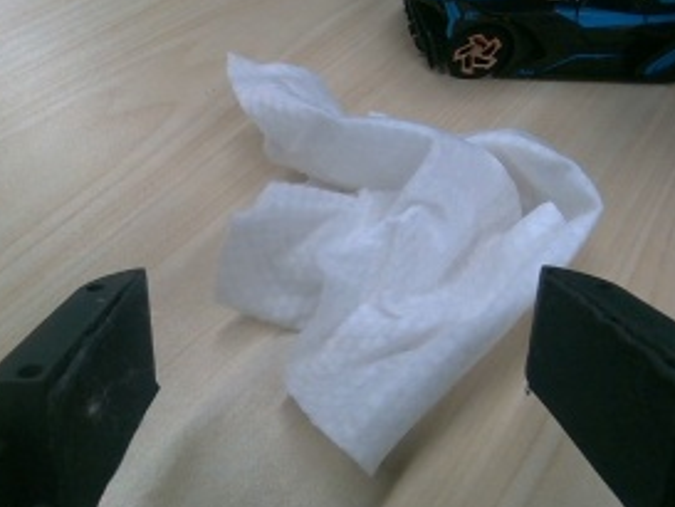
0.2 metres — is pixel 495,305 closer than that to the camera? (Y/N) Y
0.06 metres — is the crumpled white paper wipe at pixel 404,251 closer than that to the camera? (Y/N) N
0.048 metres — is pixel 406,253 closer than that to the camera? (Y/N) N
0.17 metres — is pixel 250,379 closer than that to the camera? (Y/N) Y
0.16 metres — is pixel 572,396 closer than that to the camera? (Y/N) Y
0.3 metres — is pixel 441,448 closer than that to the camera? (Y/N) Y
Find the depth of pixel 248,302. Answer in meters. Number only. 0.137
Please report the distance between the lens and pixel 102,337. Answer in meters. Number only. 0.070
